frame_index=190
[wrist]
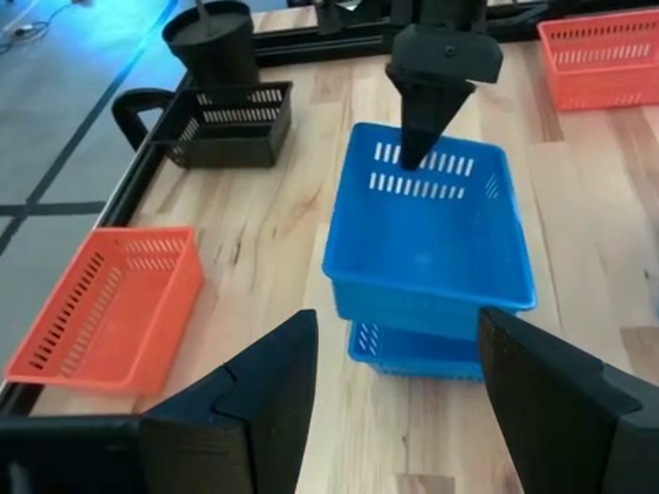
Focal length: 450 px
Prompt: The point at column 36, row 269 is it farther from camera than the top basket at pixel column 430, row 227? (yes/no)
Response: yes

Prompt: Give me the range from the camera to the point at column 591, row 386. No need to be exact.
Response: 6 cm

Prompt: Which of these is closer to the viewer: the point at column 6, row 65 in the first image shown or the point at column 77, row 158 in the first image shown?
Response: the point at column 77, row 158 in the first image shown

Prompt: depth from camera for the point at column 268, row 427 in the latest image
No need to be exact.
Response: 7 cm

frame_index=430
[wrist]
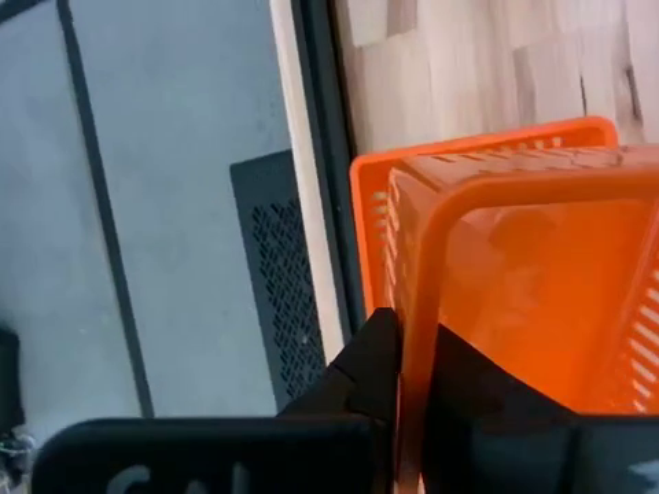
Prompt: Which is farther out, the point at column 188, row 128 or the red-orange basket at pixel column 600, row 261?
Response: the point at column 188, row 128

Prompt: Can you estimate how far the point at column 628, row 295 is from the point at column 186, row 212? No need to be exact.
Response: 142 cm

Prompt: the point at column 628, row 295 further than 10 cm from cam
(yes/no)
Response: yes

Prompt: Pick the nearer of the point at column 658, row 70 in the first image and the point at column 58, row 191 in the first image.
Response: the point at column 658, row 70 in the first image

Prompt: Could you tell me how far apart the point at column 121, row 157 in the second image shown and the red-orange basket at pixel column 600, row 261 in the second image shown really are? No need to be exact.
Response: 166 cm

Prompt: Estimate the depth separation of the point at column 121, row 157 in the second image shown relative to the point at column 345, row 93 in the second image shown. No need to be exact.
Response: 130 cm

